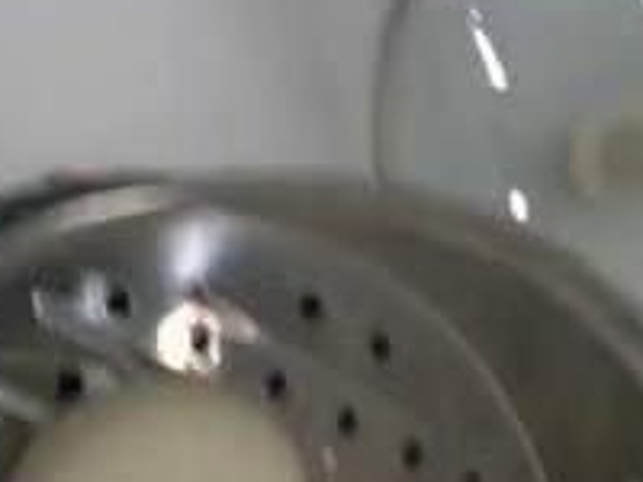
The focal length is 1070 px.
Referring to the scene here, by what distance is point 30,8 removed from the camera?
393mm

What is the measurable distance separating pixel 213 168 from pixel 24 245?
8.37 inches

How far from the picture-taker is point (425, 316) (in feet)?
0.98

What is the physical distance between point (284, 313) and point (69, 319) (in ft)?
0.19

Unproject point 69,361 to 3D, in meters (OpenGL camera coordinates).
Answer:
(-0.060, -0.028, -0.246)

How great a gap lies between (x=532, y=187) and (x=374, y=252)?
242 mm

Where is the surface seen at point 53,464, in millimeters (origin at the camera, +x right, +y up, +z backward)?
(-59, -49, -227)

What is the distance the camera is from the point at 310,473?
0.28m

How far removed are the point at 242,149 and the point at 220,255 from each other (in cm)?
17.7

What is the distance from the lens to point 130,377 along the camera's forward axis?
0.25 metres

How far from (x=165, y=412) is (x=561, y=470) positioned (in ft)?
0.44

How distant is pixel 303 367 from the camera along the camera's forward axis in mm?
280

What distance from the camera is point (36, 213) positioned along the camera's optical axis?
0.723ft

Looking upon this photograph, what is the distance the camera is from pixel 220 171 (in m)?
0.43

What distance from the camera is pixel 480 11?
1.614 feet

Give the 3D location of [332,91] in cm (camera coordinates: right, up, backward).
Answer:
(0.3, 6.1, -45.6)

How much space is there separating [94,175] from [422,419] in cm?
17.4

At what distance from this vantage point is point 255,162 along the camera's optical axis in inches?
17.31
